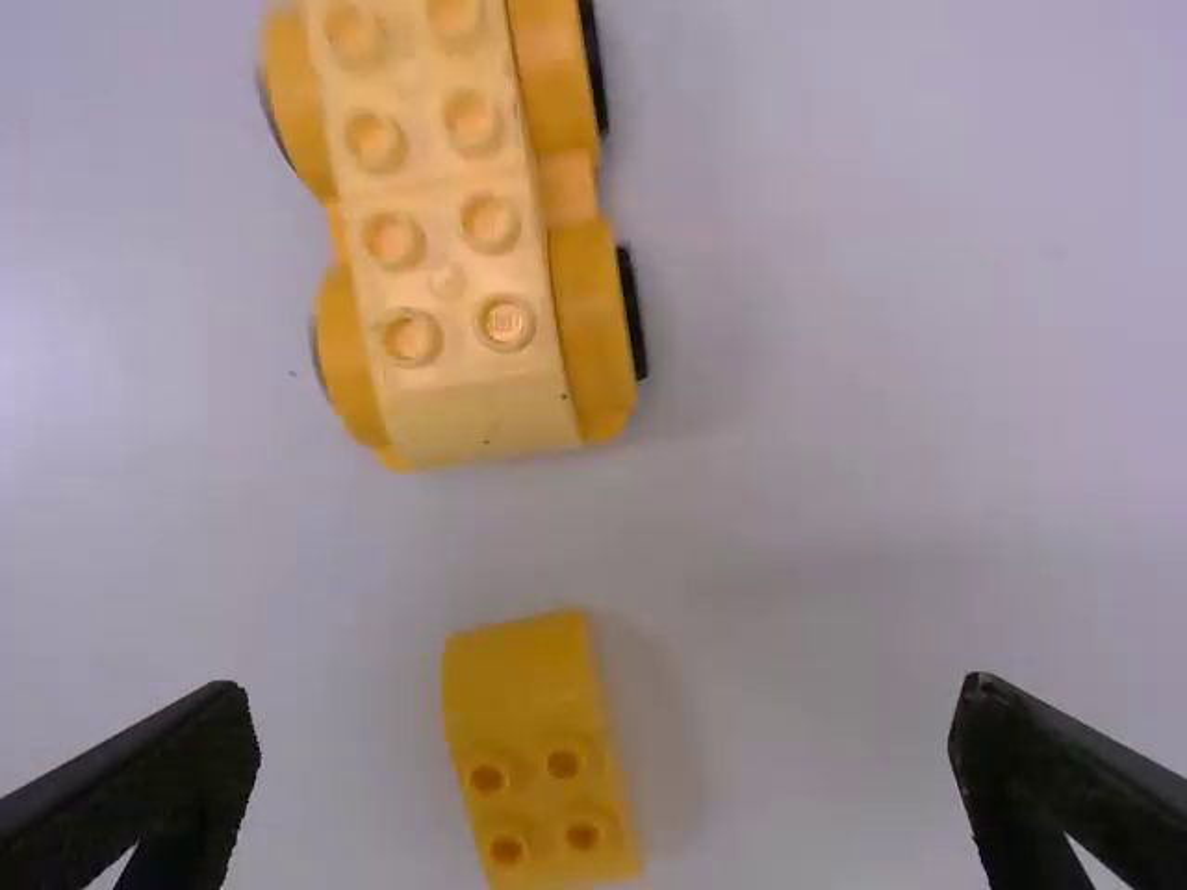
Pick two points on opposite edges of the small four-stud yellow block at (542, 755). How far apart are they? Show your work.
Actual size ≈ 3.2 cm
Edges: (459, 776), (608, 740)
Apparent size = √((608 − 459)² + (776 − 740)²) = 153 px
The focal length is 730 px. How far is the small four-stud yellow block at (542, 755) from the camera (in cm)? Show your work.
Depth = focal length × actual size ÷ apparent size = 730 × 3.2 ÷ 153 = 15.3 cm
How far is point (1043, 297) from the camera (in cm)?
15.8
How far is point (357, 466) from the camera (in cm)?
16.9
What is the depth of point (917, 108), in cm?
15.5
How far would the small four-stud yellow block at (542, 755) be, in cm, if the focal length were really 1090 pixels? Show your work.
Depth = focal length × actual size ÷ apparent size = 1090 × 3.2 ÷ 153 = 22.8 cm
